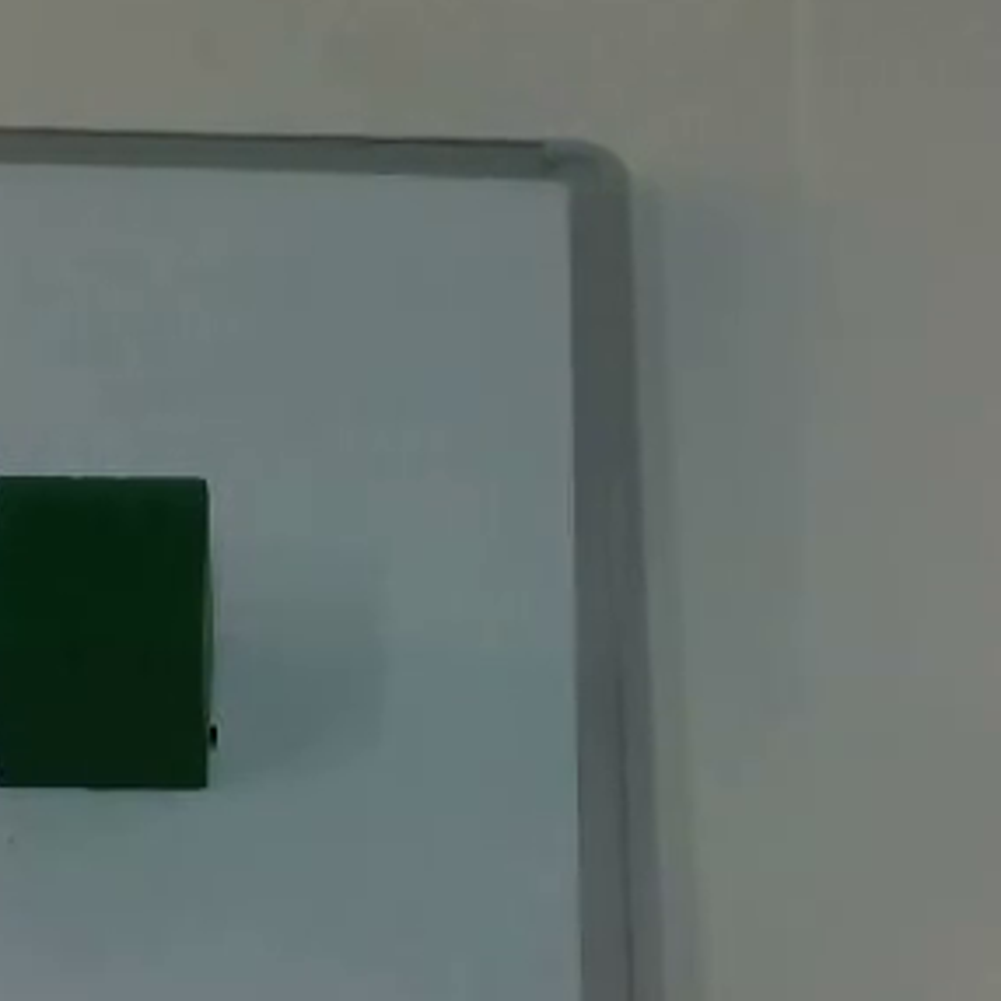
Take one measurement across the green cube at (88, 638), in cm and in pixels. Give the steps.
Actual size ≈ 6.6 cm
Opposite edges: (86, 784), (92, 479)
Size in the image = √((92 − 86)² + (784 − 479)²) = 305 px
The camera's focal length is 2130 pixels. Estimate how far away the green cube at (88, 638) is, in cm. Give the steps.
Depth = focal length × actual size / size in the image = 2130 × 6.6 / 305 = 46.1 cm
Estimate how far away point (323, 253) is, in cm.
58.9
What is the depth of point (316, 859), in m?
0.458
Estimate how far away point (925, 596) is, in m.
0.508
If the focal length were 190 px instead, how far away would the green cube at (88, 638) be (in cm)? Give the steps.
Depth = focal length × actual size / size in the image = 190 × 6.6 / 305 = 4.1 cm
